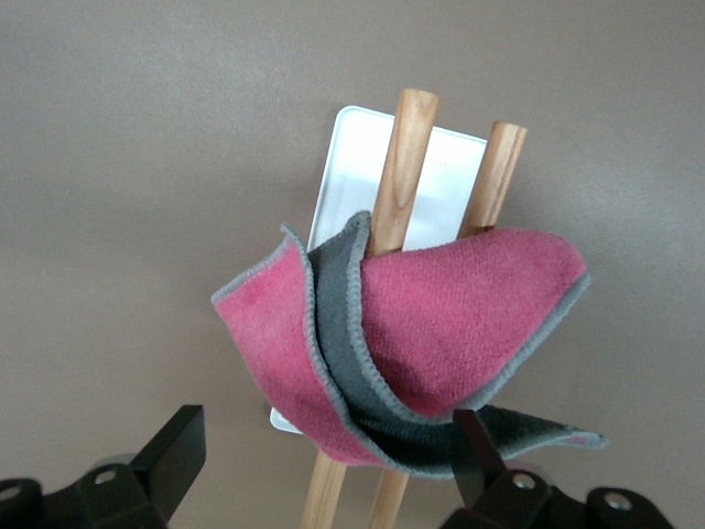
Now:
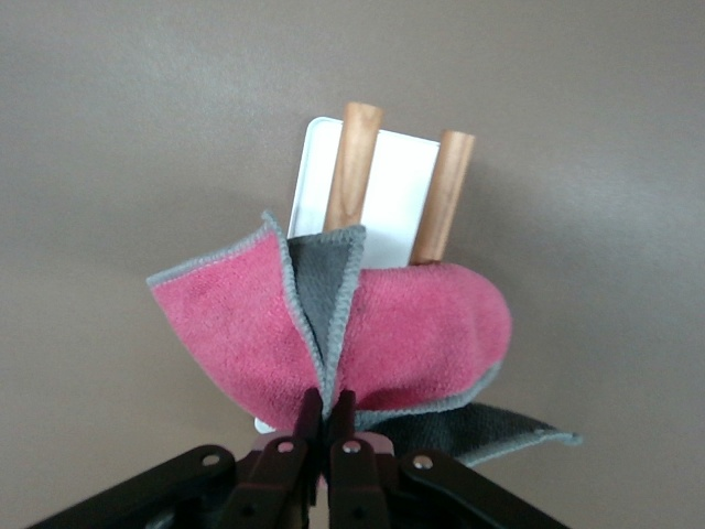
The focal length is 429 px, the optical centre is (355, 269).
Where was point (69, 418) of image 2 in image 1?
[77, 411]
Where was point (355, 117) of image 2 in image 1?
[411, 104]
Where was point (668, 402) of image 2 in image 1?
[684, 402]
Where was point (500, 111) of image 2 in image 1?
[532, 105]
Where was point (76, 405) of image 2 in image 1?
[84, 397]
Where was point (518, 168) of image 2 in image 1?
[547, 163]
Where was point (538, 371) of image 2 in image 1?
[557, 370]
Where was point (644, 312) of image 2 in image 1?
[666, 312]
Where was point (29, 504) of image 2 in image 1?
hidden
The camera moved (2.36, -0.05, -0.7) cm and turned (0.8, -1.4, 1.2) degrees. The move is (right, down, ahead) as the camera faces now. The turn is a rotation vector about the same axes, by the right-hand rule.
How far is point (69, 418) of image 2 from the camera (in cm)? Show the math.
Same point in image 1: (77, 411)
Lens distortion: small
Corrected for the turn = (77, 411) rotated by (-0.8, 1.4, -1.2) degrees = (93, 421)
Disparity in x = 93 - 69 = 24 px
Pixels from centre = 93 - 355 = -262 px
Depth = (focal length * move right - pixels from centre * move ahead) / disparity = (429 * 2.36 - (-262) * (-0.7)) / 24 = (1012.44 - 183.4) / 24 = 829.04 / 24 = 34.5 cm
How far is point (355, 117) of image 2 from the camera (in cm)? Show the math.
Same point in image 1: (411, 104)
Lens distortion: small
Corrected for the turn = (411, 104) rotated by (-0.8, 1.4, -1.2) degrees = (418, 109)
Disparity in x = 418 - 355 = 63 px
Pixels from centre = 418 - 355 = 63 px
Depth = (focal length * move right - pixels from centre * move ahead) / disparity = (429 * 2.36 - 63 * (-0.7)) / 63 = (1012.44 - (-44.1)) / 63 = 1056.54 / 63 = 16.8 cm
